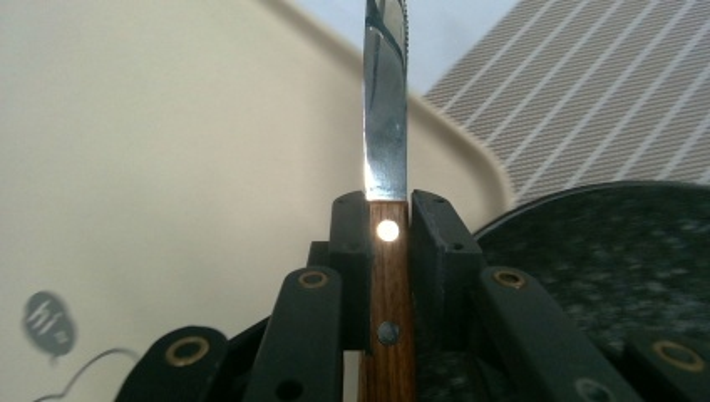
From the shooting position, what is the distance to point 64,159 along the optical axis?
18.4 cm

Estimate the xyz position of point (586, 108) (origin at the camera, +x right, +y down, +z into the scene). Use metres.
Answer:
(0.107, -0.043, 0.166)

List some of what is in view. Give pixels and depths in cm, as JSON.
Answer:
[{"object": "brown handle", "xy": [385, 293], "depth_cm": 8.7}]

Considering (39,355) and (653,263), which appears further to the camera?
(39,355)

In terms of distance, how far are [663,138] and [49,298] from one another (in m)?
0.280

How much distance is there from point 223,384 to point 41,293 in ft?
0.526

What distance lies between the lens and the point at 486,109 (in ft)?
0.560

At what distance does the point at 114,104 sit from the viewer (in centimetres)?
19.1

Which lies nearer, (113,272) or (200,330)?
(200,330)

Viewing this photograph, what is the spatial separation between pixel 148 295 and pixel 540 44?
0.716 ft

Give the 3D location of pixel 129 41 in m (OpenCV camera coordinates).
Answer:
(-0.127, -0.090, 0.204)

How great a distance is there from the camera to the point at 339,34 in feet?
0.589

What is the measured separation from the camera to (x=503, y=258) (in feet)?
0.425

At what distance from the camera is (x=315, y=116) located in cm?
17.6

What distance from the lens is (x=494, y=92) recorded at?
0.173 m

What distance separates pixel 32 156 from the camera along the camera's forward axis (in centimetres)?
18.6

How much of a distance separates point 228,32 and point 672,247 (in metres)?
0.223

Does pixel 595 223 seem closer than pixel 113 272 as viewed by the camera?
Yes
